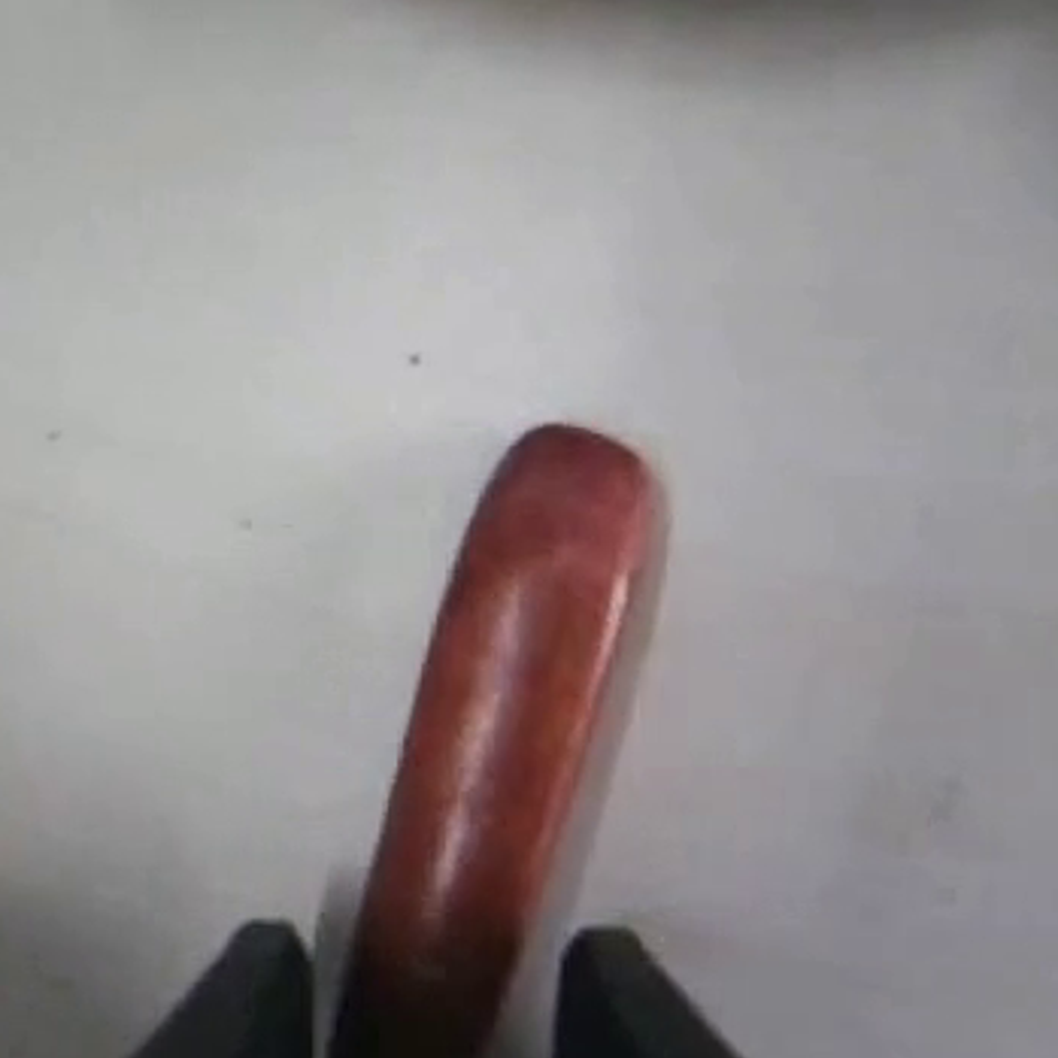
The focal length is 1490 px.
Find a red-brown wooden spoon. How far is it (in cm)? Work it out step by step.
Location: (550, 580)
Endpoints: (357, 914), (513, 964)
Apparent span = sqrt((513 - 357)^2 + (964 - 914)^2) = 164 px
Physical span: about 1.3 cm
Depth = focal length * physical span / apparent span = 1490 * 1.3 / 164 = 11.8 cm
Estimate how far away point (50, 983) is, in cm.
14.1
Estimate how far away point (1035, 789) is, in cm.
12.0
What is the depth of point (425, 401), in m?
0.13
